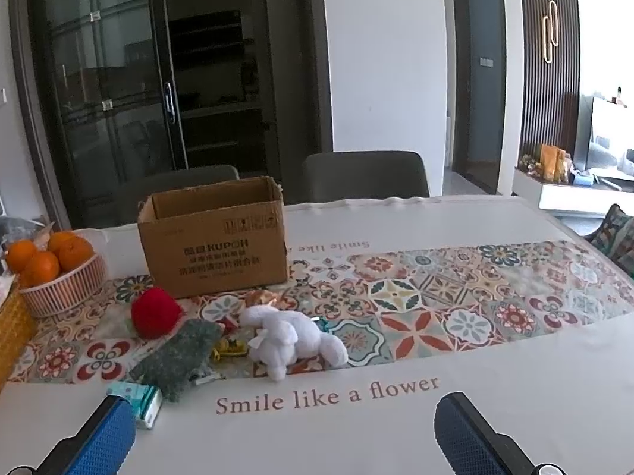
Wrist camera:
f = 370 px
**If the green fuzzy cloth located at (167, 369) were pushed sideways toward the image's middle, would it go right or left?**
right

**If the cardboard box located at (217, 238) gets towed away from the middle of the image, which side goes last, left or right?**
right

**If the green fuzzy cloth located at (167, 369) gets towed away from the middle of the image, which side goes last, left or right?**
right

